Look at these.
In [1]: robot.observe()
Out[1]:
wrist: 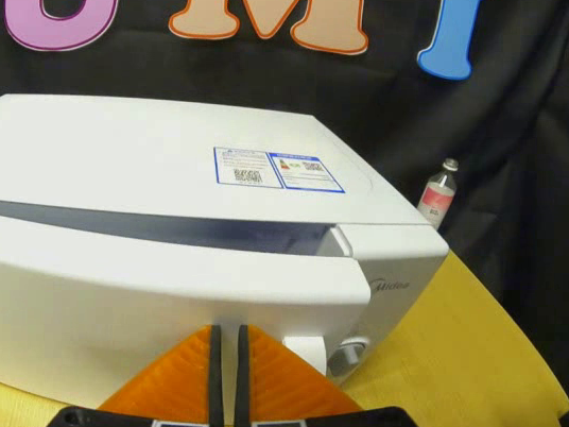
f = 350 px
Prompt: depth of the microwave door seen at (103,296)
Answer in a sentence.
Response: The microwave door seen at (103,296) sits 118 millimetres from the camera.

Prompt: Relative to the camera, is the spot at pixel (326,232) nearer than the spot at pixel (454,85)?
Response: Yes

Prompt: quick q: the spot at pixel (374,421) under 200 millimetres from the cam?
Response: Yes

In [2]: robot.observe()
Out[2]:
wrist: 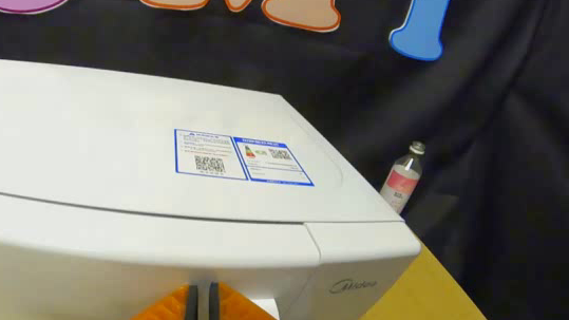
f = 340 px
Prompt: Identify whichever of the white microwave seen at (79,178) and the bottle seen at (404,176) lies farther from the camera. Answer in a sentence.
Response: Ranking the white microwave seen at (79,178) and the bottle seen at (404,176) by depth, the farther comes out as the bottle.

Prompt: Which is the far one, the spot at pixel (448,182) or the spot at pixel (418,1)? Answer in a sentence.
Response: Between the spot at pixel (448,182) and the spot at pixel (418,1), the one lying at greater depth is the spot at pixel (448,182).

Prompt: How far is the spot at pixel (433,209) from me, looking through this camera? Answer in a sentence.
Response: The photo places the spot at pixel (433,209) at a depth of 838 millimetres.

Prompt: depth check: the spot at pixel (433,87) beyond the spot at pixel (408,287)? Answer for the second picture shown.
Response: Yes

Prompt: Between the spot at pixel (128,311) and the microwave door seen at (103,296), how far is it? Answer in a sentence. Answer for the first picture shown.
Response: The distance from the microwave door seen at (103,296) to the spot at pixel (128,311) is 13 millimetres.

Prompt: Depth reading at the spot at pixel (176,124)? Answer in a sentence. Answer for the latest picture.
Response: Seen from the camera, the spot at pixel (176,124) lies at a depth of 221 millimetres.

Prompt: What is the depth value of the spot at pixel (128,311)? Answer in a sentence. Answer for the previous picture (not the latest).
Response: Along the camera's viewing axis, the spot at pixel (128,311) is 125 millimetres out.

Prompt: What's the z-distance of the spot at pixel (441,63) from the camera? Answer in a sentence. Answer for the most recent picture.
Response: The spot at pixel (441,63) has a depth from the camera of 612 millimetres.

